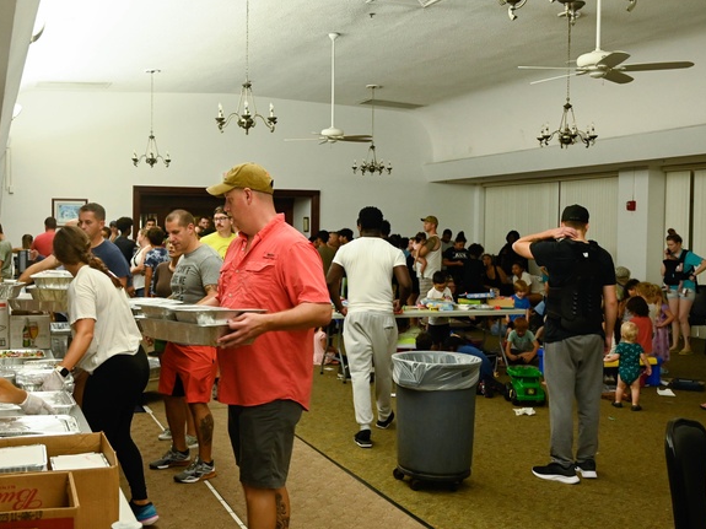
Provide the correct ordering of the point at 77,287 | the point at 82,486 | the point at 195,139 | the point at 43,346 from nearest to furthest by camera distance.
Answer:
the point at 82,486, the point at 77,287, the point at 43,346, the point at 195,139

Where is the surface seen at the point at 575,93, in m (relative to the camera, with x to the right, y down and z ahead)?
(3.53, -2.75, 13.19)

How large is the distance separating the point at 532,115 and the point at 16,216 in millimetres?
9340

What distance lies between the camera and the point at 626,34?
11.0 meters

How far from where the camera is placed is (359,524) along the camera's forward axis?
4.10 metres

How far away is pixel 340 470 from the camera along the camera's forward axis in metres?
5.04

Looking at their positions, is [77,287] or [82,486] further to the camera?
[77,287]

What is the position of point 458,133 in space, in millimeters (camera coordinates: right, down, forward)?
(2086, -2650, 16195)

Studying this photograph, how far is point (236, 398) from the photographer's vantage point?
2830 mm

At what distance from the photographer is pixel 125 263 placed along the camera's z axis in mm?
5532

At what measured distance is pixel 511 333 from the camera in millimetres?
8090

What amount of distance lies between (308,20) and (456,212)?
8.57 metres

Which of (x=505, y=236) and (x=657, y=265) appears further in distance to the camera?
(x=505, y=236)

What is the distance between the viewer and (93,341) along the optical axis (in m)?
3.49

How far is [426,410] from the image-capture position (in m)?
4.61

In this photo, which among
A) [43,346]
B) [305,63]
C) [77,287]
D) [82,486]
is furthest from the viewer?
[305,63]

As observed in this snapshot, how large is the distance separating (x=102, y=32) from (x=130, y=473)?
751 centimetres

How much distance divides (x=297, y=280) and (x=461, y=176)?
1365cm

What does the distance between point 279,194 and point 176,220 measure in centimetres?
1117

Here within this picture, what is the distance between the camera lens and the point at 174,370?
4.49m

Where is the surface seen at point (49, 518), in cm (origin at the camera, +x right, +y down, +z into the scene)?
(-59, 50, 147)

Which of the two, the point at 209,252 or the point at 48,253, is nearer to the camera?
the point at 209,252

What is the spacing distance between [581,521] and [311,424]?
8.19ft
